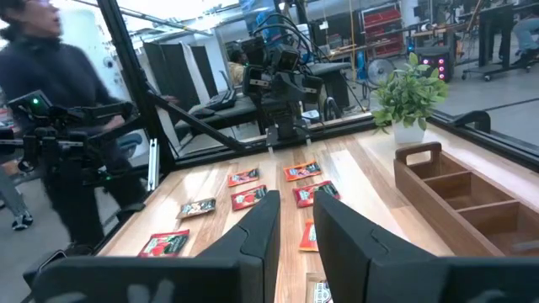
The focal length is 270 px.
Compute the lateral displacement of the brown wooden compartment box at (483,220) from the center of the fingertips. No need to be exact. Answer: 22cm right
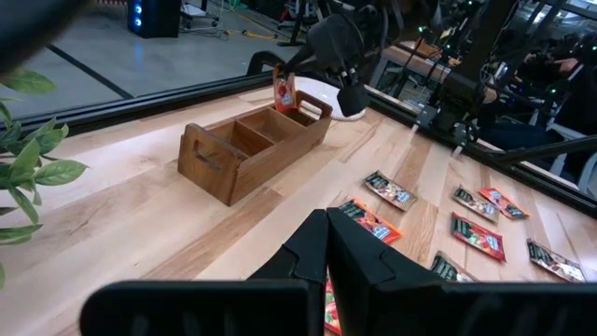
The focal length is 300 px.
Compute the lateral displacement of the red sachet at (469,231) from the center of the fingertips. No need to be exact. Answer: 23cm right
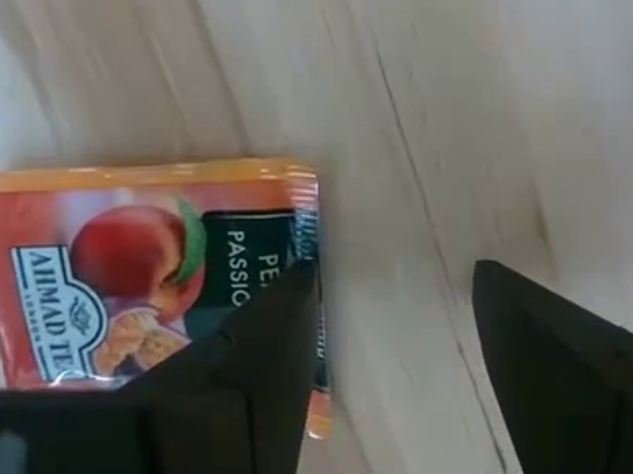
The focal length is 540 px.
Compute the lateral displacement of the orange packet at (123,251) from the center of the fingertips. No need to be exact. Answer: 6cm left
